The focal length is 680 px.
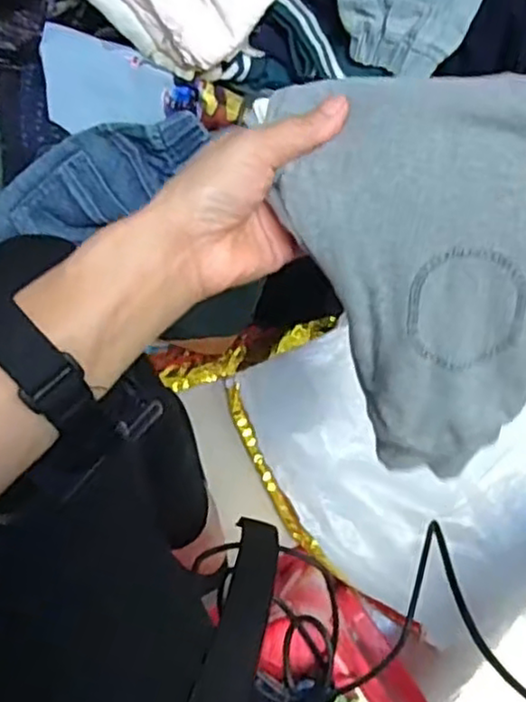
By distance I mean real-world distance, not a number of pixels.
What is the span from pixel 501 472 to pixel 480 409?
1.561 ft

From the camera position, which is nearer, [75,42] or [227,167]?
[227,167]

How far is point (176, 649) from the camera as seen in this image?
0.408 metres

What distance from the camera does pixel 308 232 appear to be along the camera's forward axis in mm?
335

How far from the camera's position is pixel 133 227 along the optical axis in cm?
30.7

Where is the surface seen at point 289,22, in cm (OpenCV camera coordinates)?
(2.8, -33.8, 69.3)

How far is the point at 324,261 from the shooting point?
344 millimetres

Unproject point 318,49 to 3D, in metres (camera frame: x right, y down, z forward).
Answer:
(0.058, -0.315, 0.704)

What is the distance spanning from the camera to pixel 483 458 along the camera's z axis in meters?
0.810

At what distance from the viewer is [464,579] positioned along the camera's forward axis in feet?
2.545

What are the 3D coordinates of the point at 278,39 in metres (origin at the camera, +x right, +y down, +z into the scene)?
(0.017, -0.327, 0.708)

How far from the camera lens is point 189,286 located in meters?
0.322

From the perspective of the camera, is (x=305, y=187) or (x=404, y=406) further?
(x=404, y=406)

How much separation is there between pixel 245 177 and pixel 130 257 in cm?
6.7

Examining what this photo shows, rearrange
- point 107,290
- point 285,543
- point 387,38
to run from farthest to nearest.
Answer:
point 285,543, point 387,38, point 107,290

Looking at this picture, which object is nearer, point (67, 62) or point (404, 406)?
point (404, 406)

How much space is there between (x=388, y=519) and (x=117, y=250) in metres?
0.582

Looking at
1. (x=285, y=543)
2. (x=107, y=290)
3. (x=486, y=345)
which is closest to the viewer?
(x=107, y=290)

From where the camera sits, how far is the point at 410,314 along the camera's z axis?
0.347m

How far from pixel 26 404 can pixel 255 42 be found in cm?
55.8

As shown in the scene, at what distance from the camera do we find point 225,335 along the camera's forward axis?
821 mm

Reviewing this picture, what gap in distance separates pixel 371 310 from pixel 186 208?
113 millimetres

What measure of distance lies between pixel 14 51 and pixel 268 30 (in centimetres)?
32.0
